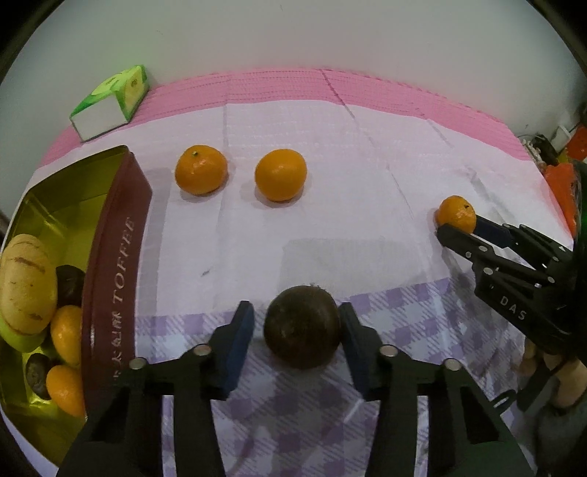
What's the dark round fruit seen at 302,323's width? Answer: approximately 37 mm
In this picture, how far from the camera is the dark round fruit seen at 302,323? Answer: approximately 99 mm
